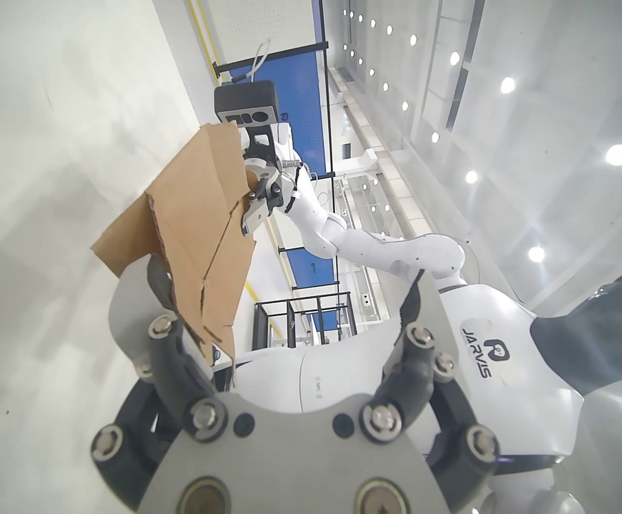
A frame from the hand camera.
- From the camera's point of view, is the point at (513, 114) or the point at (480, 139) farther away?
- the point at (480, 139)
- From the camera's point of view, is the point at (378, 166) or the point at (522, 243) farther away?
- the point at (378, 166)
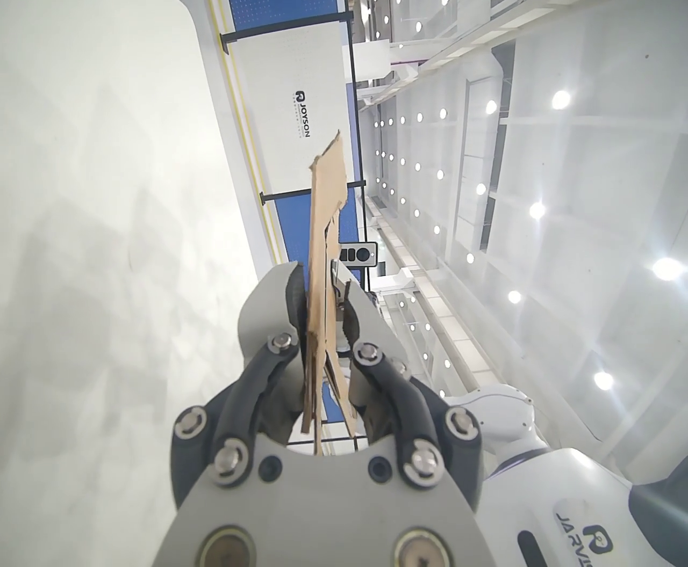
- From the camera's point of view, is the point at (593, 153) or the point at (262, 447) farther away?
- the point at (593, 153)
- From the camera's point of view, is the point at (583, 244) or the point at (235, 204) farther away?
- the point at (583, 244)
